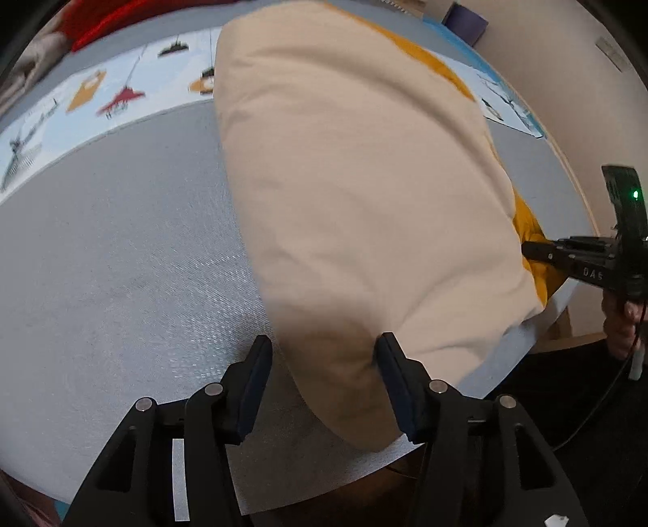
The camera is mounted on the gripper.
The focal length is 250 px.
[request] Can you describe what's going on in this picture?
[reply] A piece of beige fabric with mustard-yellow showing along one edge lies on a grey surface, with a printed strip of little pictures running behind it. Two black gripper jaws reach in from the bottom, one of them touching or nearly touching the cloth. At the right, a person's hand holds another black gripper-like device that meets the yellow part of the fabric.
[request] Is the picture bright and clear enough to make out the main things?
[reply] Yes, the light is soft and a little dim, but the main things are clear enough to make out.
[request] Checking: how far is point (431, 104) from my camera right now, in meters? Digits only.
[reply] 0.149
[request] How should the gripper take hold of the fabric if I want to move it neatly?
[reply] Pinch it gently by an edge and lift slowly so that it doesn't bunch up.
[request] For this image, determine the depth of the grey table @ (121, 251). Report lengths in meters. Digits only.
[reply] 0.136
